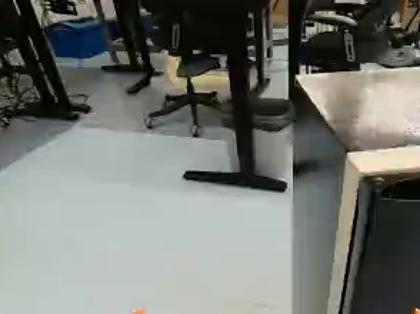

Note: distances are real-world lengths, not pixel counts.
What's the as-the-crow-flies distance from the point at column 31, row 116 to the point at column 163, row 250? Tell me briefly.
Close to 2.19 m.
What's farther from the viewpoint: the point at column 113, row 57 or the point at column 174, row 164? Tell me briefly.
I'd go with the point at column 113, row 57.
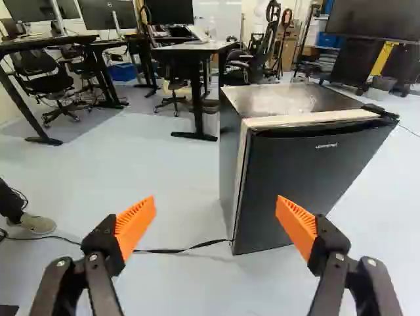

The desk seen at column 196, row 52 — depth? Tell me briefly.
Roughly 0.98 m.
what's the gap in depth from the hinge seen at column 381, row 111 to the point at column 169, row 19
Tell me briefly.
1.41 m behind.
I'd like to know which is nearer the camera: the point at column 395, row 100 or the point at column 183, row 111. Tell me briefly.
The point at column 183, row 111 is closest.
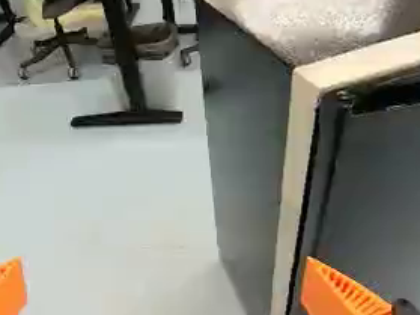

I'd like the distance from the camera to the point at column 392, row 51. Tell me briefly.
0.41 m from the camera.
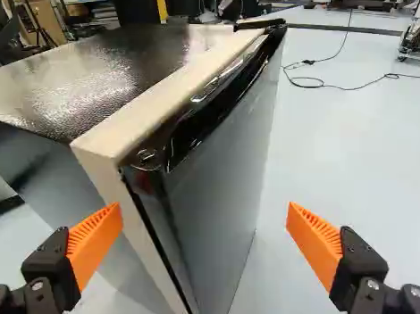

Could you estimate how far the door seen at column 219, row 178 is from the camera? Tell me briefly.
I'd estimate 0.27 m.
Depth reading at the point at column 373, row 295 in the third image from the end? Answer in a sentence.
The point at column 373, row 295 in the third image from the end sits about 0.08 m away.
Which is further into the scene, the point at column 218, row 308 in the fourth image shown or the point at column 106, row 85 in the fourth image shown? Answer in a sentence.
The farther one is the point at column 218, row 308 in the fourth image shown.
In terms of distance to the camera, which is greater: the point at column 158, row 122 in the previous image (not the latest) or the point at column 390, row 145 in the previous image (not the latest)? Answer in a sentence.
My answer is the point at column 158, row 122 in the previous image (not the latest).
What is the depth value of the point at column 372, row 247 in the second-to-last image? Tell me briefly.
Approximately 0.53 m.
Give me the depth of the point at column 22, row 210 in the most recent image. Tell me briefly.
It's roughly 1.10 m from the lens.
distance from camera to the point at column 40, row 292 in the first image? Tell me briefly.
I'd estimate 1.36 m.
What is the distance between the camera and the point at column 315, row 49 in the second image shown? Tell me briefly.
It's about 4.01 m away.
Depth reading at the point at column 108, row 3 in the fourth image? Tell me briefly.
Roughly 3.91 m from the viewpoint.
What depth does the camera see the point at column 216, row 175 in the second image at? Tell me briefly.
Maybe 1.39 m.
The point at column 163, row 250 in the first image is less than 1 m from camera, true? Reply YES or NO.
NO
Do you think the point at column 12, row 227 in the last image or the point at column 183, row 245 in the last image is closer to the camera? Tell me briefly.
the point at column 183, row 245 in the last image
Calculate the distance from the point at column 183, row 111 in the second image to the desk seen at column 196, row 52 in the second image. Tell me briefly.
About 1.56 m apart.
